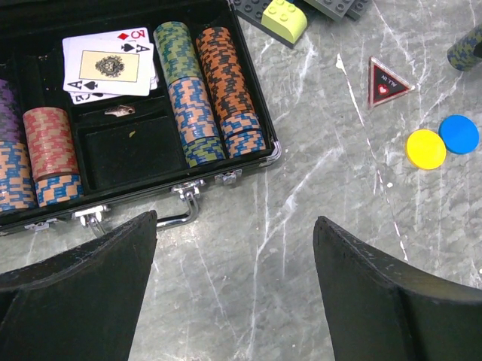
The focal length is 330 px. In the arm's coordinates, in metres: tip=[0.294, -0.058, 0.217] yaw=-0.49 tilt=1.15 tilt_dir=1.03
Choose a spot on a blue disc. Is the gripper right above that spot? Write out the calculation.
Blue disc: at (458, 128)
Spot straight below the gripper: (222, 247)
Error right in the picture ≈ 0.286 m
Error up in the picture ≈ 0.147 m
Picture right, in the arm's axes = (cos(yaw), sin(yaw)) = (cos(-0.49), sin(-0.49)) = (0.882, -0.471)
Picture up, in the arm's axes = (-sin(yaw), cos(yaw)) = (0.471, 0.882)
Move = error right × picture right + error up × picture up = 0.286 × (0.882, -0.471) + 0.147 × (0.471, 0.882) = (0.321, -0.005) m
New position = tip + move = (0.294, -0.058) + (0.321, -0.005) = (0.615, -0.063) m
Length of the move = √(0.321² + (-0.005)²) = 0.321 m
Lined up (within 0.02 m)? 0.321 ≥ 0.02, so no
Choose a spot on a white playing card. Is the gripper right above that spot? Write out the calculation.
White playing card: at (108, 64)
Spot straight below the gripper: (222, 247)
Error right in the picture ≈ -0.128 m
Error up in the picture ≈ 0.189 m
Picture right, in the arm's axes = (cos(yaw), sin(yaw)) = (cos(-0.49), sin(-0.49)) = (0.882, -0.471)
Picture up, in the arm's axes = (-sin(yaw), cos(yaw)) = (0.471, 0.882)
Move = error right × picture right + error up × picture up = -0.128 × (0.882, -0.471) + 0.189 × (0.471, 0.882) = (-0.024, 0.227) m
New position = tip + move = (0.294, -0.058) + (-0.024, 0.227) = (0.270, 0.169) m
Length of the move = √((-0.024)² + 0.227²) = 0.228 m
Lined up (within 0.02 m)? 0.228 ≥ 0.02, so no
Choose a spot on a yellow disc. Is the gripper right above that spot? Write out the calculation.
Yellow disc: at (425, 143)
Spot straight below the gripper: (222, 247)
Error right in the picture ≈ 0.240 m
Error up in the picture ≈ 0.126 m
Picture right, in the arm's axes = (cos(yaw), sin(yaw)) = (cos(-0.49), sin(-0.49)) = (0.882, -0.471)
Picture up, in the arm's axes = (-sin(yaw), cos(yaw)) = (0.471, 0.882)
Move = error right × picture right + error up × picture up = 0.240 × (0.882, -0.471) + 0.126 × (0.471, 0.882) = (0.271, -0.002) m
New position = tip + move = (0.294, -0.058) + (0.271, -0.002) = (0.565, -0.060) m
Length of the move = √(0.271² + (-0.002)²) = 0.271 m
Lined up (within 0.02 m)? 0.271 ≥ 0.02, so no
